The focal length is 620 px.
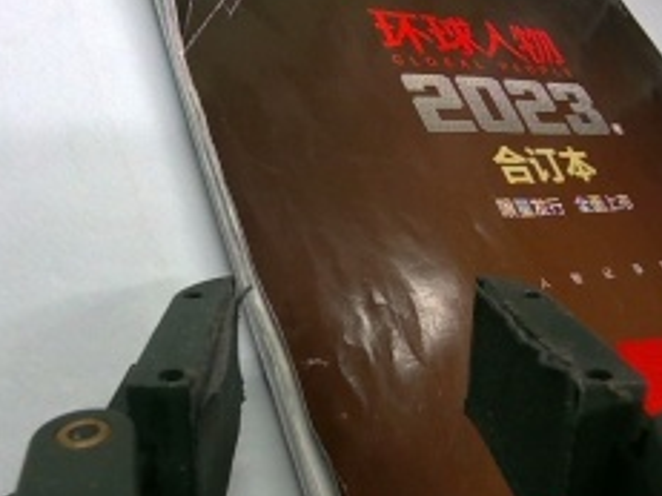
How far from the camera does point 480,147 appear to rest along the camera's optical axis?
18.3 centimetres

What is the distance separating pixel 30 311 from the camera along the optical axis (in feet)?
0.37

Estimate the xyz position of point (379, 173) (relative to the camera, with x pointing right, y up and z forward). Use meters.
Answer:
(0.012, 0.019, 0.161)

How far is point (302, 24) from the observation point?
0.594 ft

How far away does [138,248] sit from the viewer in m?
0.13

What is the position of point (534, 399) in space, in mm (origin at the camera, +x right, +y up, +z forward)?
(26, -19, 79)

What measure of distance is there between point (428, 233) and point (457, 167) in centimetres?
2.8

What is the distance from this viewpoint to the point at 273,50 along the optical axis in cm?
17.0

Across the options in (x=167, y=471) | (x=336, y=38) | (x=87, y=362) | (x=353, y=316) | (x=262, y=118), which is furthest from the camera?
(x=336, y=38)

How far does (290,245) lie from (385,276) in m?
0.02

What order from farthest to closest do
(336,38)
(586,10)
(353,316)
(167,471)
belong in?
1. (586,10)
2. (336,38)
3. (353,316)
4. (167,471)

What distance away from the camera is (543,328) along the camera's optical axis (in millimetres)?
83

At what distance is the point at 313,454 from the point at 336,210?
0.06 meters

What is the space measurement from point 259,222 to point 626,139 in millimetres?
148

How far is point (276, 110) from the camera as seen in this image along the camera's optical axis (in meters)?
0.16

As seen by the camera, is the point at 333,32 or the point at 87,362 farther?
the point at 333,32

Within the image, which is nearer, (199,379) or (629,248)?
(199,379)

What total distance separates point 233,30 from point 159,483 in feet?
0.43

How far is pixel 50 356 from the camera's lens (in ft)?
0.36

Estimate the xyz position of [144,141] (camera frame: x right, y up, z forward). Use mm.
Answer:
(-43, 24, 144)

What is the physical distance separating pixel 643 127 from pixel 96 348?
20.4 centimetres

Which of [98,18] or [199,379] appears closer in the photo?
[199,379]

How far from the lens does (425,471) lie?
0.392ft
